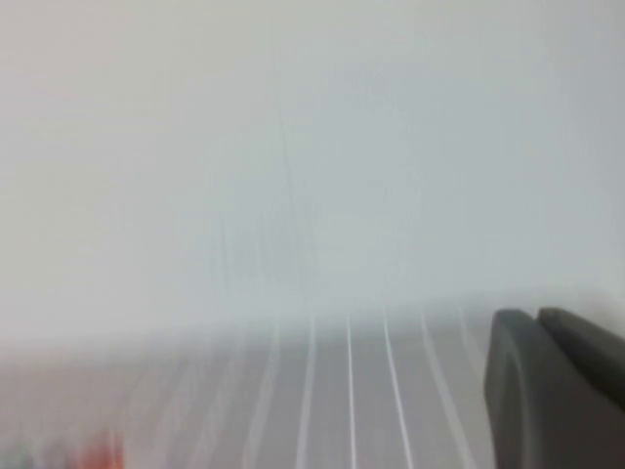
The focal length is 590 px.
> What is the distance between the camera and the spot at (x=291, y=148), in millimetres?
approximately 661 mm
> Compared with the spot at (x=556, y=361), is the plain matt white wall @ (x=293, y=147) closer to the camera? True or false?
false
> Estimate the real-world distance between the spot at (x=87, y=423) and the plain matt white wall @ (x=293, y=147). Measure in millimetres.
approximately 376 mm
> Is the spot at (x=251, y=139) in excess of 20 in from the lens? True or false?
true
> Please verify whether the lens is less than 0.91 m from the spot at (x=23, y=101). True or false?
true
